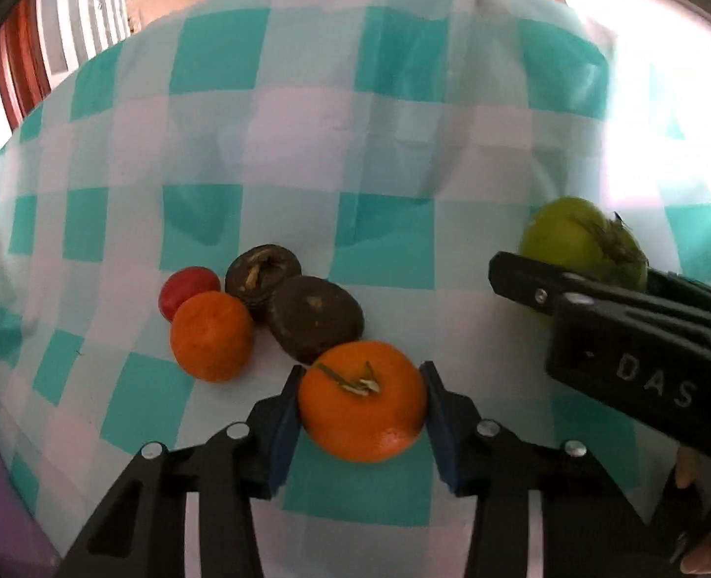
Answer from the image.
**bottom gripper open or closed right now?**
It's open, with its jaws apart.

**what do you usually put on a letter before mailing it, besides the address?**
A postage stamp

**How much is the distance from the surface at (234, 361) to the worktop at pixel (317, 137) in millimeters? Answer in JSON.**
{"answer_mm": 116}

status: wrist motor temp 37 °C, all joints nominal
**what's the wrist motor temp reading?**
The wrist motor temp is 37 °C.

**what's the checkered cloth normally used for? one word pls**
Covering

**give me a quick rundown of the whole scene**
Several round fruits sit on a teal and white checkered cloth: two orange ones, a small red one and two dark brown ones grouped together, plus a green one off to the right. Black gripper jaws reach in from the bottom around the nearest orange fruit. Another black gripper-like arm marked with the letters DAS comes in from the right.

